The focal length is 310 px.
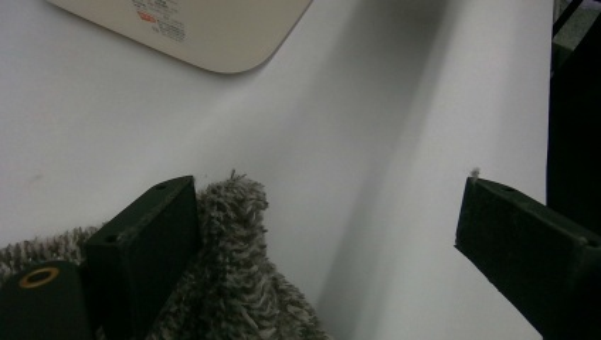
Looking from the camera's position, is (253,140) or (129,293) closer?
(129,293)

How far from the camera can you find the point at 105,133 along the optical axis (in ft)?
0.548

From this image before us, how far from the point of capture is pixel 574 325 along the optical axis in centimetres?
6.4

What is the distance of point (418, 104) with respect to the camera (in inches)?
7.89

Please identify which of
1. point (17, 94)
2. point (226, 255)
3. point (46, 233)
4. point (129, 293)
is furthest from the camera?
point (17, 94)

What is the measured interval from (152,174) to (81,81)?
0.078 m

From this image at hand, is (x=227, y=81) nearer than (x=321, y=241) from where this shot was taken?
No

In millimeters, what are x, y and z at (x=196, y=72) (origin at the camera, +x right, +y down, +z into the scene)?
(-65, -61, 191)

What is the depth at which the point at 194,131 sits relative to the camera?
17.4 centimetres

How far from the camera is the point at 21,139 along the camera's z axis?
0.161 metres

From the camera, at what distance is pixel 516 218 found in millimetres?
75

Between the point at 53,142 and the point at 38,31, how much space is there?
8.5 centimetres

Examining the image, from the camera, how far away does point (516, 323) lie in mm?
148

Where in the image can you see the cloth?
[234,284]

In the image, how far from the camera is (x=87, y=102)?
174 millimetres

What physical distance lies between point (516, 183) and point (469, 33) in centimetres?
12.6

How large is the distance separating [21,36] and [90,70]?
51 millimetres

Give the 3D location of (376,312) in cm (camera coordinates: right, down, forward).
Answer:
(3.5, 6.6, 14.3)
